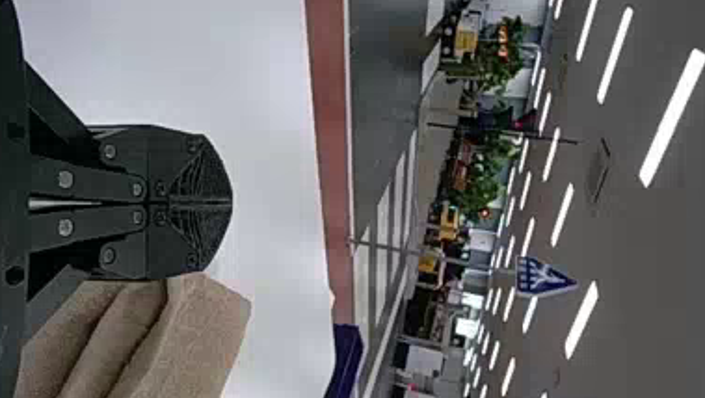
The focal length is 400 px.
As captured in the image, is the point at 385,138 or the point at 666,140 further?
the point at 385,138

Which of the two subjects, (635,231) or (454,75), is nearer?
(635,231)

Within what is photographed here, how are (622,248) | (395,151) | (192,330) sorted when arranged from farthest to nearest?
(395,151), (622,248), (192,330)

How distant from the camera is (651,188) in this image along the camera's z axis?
11.956ft

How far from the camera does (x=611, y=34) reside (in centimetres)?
549.8

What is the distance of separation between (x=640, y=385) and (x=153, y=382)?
4.409m

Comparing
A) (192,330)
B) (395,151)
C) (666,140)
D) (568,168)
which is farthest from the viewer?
(568,168)

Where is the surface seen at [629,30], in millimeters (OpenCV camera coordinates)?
(3406, -2072, 4802)

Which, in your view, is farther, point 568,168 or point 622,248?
point 568,168

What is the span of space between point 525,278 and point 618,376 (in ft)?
5.647

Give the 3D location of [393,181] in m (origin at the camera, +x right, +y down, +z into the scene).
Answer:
(0.527, -0.225, 5.158)

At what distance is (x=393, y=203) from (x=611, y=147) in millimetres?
2777

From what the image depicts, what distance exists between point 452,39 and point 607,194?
430.8 centimetres

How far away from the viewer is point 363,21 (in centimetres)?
323.9

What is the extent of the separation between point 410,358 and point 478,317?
203.2cm

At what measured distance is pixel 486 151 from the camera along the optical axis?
1030.6cm

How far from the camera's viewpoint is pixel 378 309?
18.275ft

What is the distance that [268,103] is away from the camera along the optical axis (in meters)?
0.467

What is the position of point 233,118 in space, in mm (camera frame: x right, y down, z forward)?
(-118, -81, 407)

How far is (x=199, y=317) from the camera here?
29.4 centimetres

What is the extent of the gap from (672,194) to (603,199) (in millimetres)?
1533

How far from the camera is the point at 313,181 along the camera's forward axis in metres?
0.633

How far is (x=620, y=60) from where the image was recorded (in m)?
4.947
